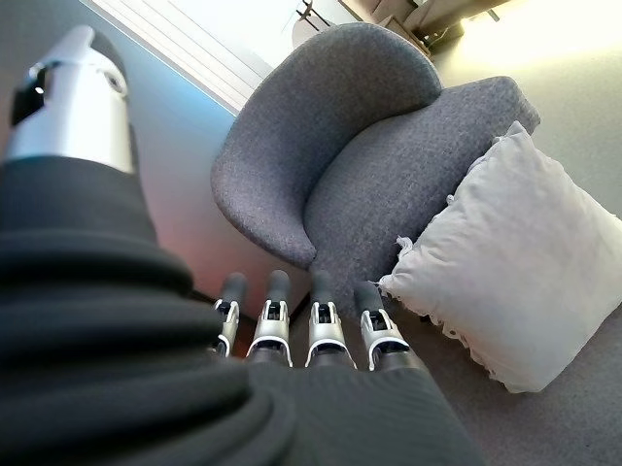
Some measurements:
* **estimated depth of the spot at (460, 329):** 59 cm
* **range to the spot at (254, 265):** 138 cm
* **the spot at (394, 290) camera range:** 59 cm
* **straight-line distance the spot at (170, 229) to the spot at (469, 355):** 113 cm
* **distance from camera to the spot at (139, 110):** 108 cm
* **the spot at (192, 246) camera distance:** 128 cm
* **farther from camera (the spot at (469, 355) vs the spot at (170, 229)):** The spot at (170, 229)
